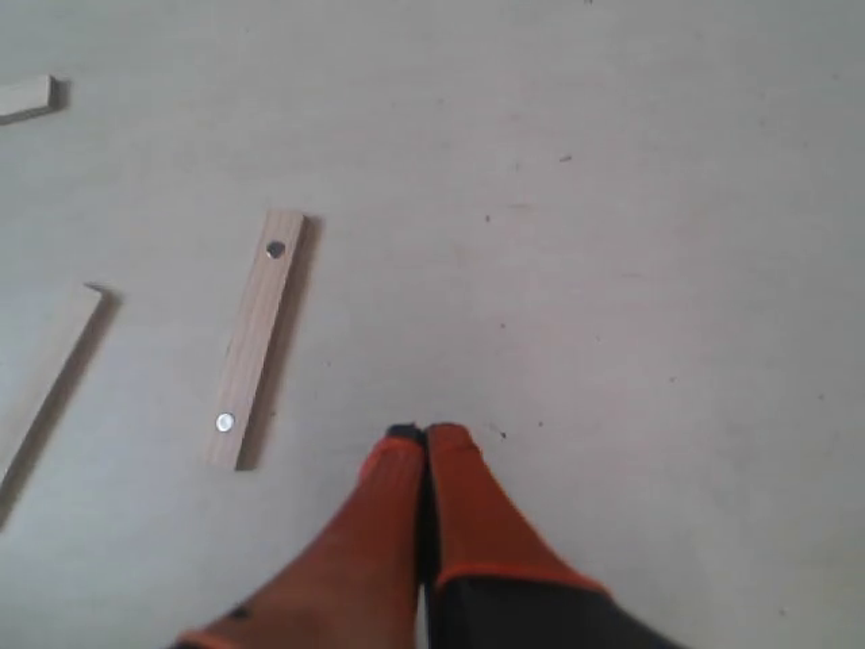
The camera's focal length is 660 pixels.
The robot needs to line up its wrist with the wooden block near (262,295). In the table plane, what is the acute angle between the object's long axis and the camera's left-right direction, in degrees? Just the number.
77

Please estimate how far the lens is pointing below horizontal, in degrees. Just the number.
73

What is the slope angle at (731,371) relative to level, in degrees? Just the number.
0

